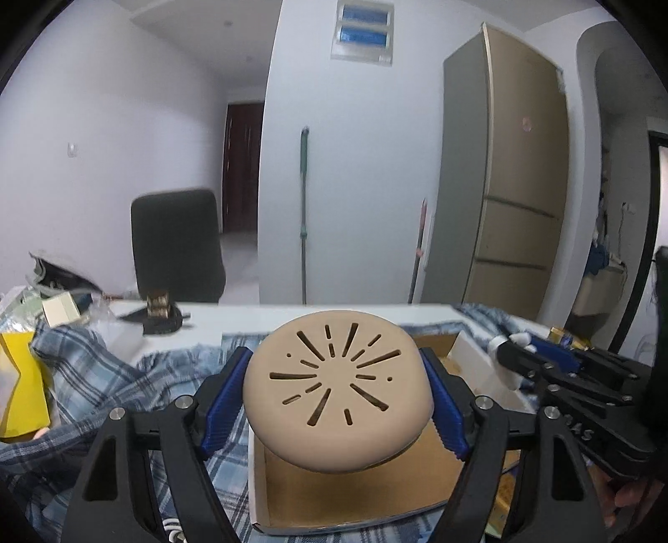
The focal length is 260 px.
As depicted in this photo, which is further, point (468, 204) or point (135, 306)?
point (468, 204)

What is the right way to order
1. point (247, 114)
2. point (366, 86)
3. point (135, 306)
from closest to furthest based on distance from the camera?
point (135, 306) < point (366, 86) < point (247, 114)

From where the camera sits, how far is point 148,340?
28.4 cm

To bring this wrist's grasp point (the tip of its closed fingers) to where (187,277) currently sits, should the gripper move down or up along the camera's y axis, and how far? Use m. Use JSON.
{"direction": "up", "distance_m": 0.051}

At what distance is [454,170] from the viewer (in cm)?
105.0

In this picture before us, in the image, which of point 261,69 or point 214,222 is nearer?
point 214,222

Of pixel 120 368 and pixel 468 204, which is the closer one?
pixel 120 368

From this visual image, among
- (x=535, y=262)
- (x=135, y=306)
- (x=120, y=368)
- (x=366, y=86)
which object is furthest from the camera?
(x=366, y=86)

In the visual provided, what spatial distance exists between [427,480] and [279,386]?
164 millimetres

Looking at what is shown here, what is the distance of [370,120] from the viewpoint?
1.11 meters

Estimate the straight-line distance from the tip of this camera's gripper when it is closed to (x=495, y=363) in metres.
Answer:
0.13

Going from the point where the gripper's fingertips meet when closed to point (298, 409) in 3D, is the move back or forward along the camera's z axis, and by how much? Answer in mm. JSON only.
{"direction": "back", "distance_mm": 47}

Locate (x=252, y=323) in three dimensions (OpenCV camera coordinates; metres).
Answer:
(-0.121, 0.061, 0.364)

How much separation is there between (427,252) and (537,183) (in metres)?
0.75

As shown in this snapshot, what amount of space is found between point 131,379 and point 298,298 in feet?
4.22

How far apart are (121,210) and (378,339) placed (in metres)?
2.23

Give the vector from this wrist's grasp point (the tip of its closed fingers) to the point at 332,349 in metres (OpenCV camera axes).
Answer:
(0.000, -0.006, -0.023)

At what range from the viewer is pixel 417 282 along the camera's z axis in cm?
145.6

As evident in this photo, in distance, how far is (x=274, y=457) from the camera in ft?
0.55

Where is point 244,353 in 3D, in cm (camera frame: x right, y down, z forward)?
(-3.9, 3.1, 10.5)

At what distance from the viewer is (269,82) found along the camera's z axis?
100.1 cm

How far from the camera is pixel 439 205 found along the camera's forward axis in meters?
1.25

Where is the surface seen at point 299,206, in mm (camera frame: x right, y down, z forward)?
(-179, -384, 1269)

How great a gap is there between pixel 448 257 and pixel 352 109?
885mm

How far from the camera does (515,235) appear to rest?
854 millimetres

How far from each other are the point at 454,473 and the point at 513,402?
0.09 m

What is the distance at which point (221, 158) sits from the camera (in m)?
3.36
